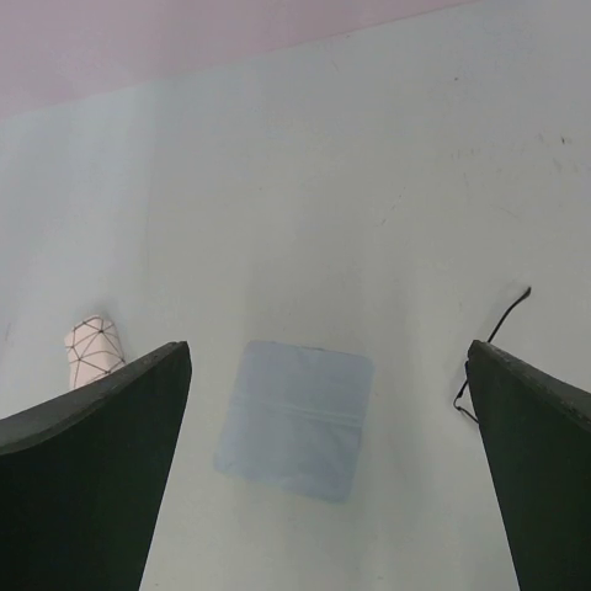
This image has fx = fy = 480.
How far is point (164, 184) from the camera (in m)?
0.63
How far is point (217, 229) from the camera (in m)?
0.58
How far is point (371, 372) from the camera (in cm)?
46.4
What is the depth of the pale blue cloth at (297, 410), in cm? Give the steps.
True size ≈ 13.4 cm
Endpoints: (280, 487), (312, 349)
Size in the image = √((312 − 280)² + (487 − 349)²) = 142 px
Depth = focal length × true size ÷ size in the image = 480 × 13.4 ÷ 142 = 45.3 cm
